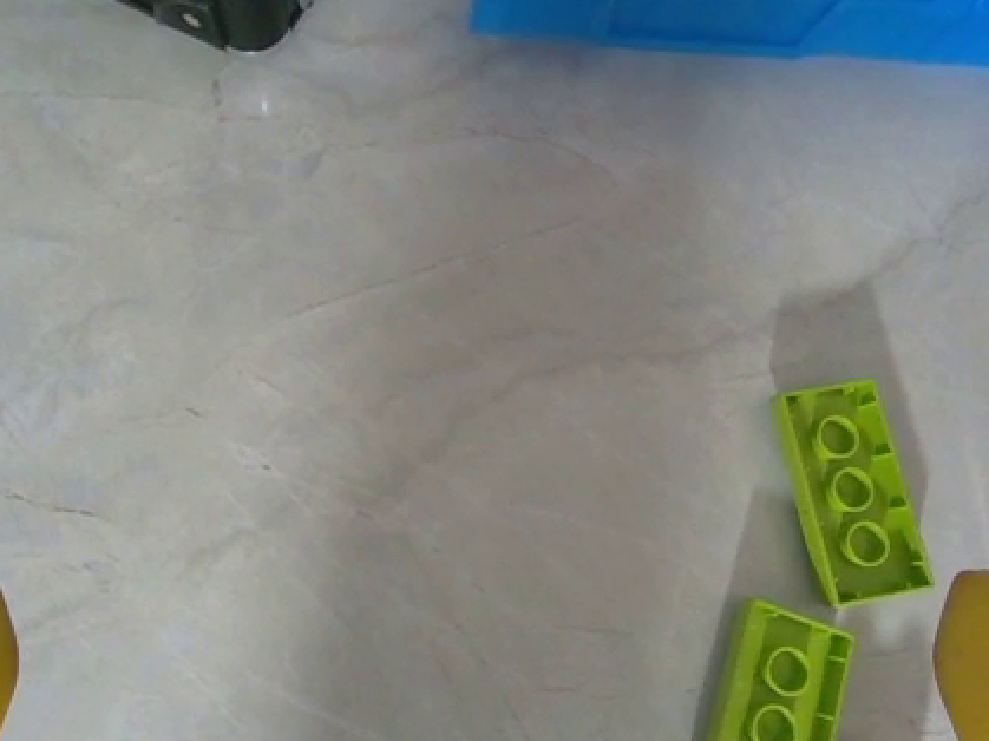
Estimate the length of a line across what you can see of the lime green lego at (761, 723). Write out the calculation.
True size: about 3.4 cm
Endpoints: (716, 715), (834, 738)
Size in the image = sqrt((834 - 716)^2 + (738 - 715)^2) = 120 px
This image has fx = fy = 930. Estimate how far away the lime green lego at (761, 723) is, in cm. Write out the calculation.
Depth = focal length * true size / size in the image = 930 * 3.4 / 120 = 26.4 cm
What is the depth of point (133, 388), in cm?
27.9
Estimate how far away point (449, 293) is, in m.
0.298
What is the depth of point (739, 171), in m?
0.321
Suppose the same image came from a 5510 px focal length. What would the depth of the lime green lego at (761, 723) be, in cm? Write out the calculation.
Depth = focal length * true size / size in the image = 5510 * 3.4 / 120 = 156.1 cm
